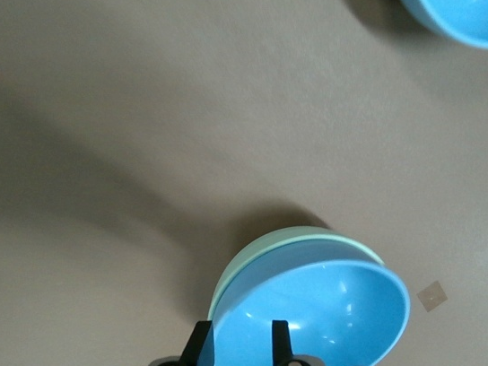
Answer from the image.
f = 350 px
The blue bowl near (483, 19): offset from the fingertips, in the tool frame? Right by 13.9cm / up by 17.0cm / forward by 5.4cm
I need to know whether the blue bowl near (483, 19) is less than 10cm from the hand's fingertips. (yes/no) No
